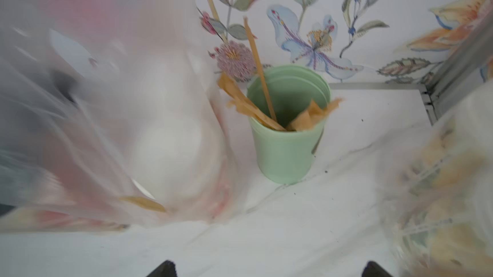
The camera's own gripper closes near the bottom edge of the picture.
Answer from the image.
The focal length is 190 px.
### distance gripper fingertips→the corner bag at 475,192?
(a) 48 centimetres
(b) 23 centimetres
(b)

